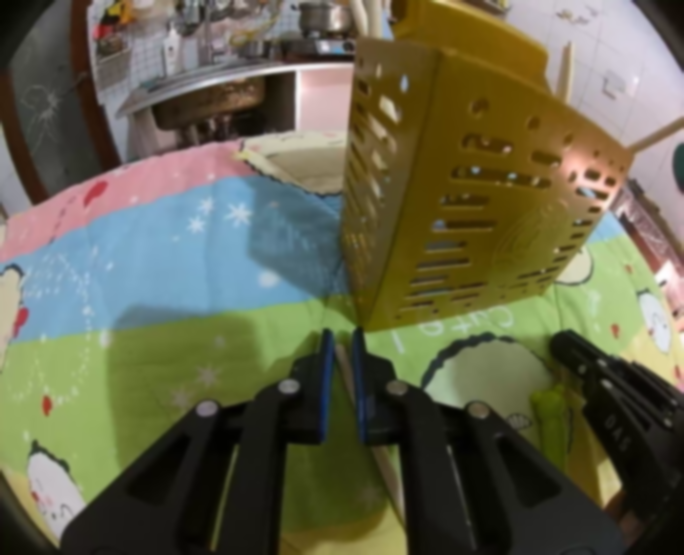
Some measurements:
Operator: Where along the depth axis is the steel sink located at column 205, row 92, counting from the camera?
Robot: About 25.0 in.
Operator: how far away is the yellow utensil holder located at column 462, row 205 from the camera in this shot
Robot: About 3.0 in.
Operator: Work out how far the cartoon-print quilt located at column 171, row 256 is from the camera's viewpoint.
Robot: About 5.8 in.
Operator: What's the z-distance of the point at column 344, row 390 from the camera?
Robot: About 4.5 in.
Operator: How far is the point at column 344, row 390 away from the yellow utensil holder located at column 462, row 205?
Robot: About 3.6 in.
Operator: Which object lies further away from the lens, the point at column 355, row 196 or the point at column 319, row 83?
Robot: The point at column 319, row 83.
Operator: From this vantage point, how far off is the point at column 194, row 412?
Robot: About 2.4 in.
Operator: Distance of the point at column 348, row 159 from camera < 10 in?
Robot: Yes.
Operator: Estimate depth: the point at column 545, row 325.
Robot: About 5.7 in.
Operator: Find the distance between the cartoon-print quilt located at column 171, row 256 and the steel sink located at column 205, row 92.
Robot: About 32.8 in.
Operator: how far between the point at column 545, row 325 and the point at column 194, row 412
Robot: About 8.1 in.
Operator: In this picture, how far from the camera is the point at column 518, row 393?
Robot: About 4.4 in.
